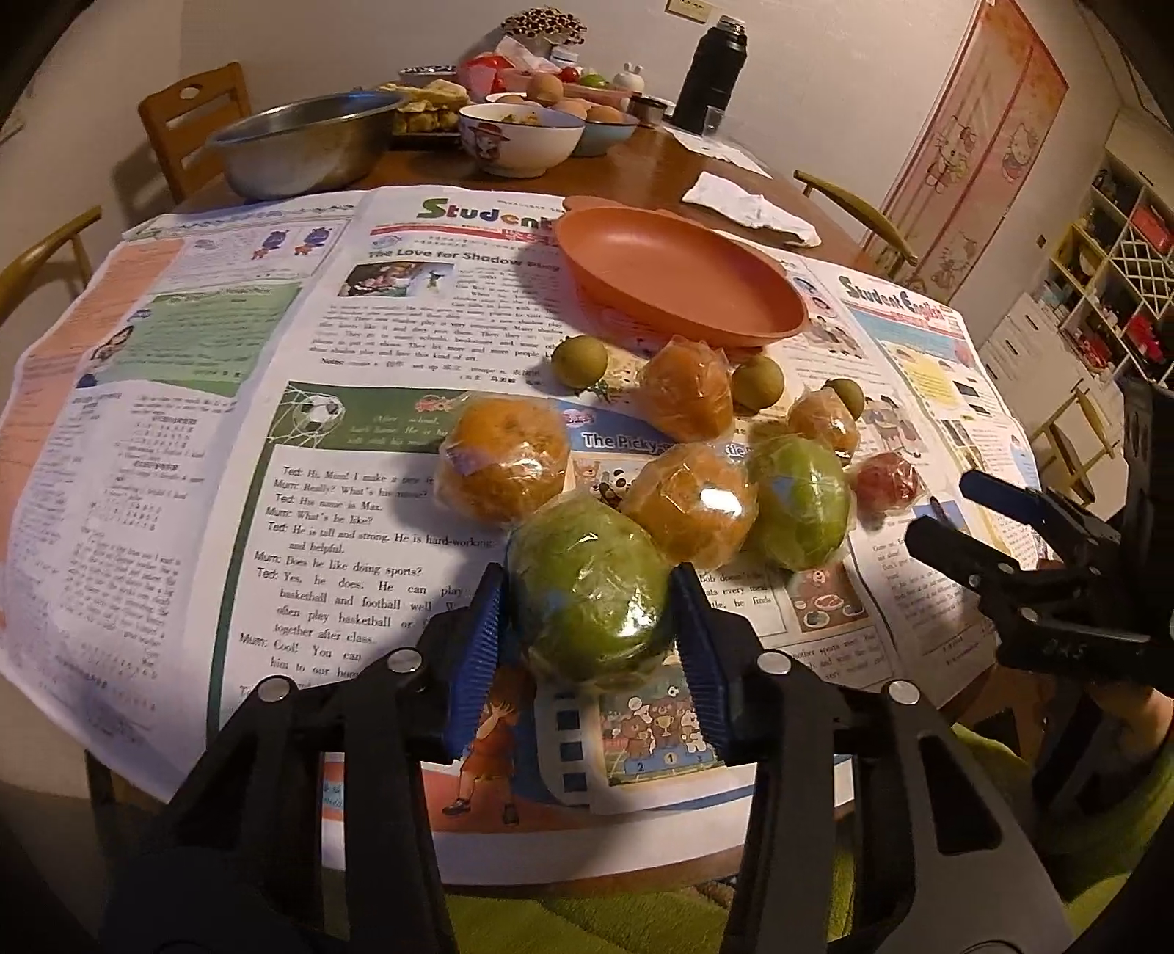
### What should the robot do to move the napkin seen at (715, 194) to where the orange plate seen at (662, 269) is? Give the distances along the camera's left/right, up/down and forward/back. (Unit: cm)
left by 9.9, down by 18.6 and back by 16.6

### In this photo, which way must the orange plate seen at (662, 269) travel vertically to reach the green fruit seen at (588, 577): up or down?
down

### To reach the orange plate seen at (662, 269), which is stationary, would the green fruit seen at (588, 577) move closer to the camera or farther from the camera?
farther

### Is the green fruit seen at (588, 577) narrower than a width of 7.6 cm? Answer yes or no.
yes

